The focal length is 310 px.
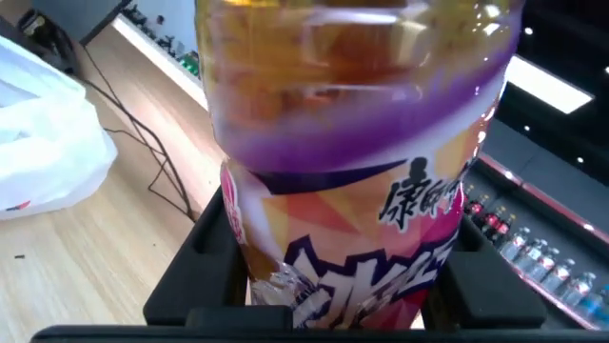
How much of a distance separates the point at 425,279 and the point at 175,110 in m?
0.653

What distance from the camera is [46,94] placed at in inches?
15.00

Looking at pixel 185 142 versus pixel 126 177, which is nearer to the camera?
pixel 126 177

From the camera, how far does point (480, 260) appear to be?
0.245 feet

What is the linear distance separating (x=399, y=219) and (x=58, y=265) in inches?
12.88

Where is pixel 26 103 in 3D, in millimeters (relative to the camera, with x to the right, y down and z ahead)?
(-298, -71, 334)

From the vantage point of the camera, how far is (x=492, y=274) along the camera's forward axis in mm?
71

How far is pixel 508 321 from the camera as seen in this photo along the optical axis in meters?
0.062

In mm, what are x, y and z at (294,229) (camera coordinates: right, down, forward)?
(-2, 13, 66)

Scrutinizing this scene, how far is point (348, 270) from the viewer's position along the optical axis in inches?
2.67

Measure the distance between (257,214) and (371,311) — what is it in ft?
0.121

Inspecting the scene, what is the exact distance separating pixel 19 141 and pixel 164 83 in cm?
41.3

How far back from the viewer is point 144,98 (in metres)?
0.669

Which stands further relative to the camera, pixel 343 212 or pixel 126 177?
pixel 126 177

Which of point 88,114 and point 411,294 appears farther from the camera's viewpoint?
point 88,114

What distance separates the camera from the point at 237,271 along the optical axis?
0.258ft

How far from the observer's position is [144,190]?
1.612ft

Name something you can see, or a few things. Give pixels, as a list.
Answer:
- bottle [352, 143]
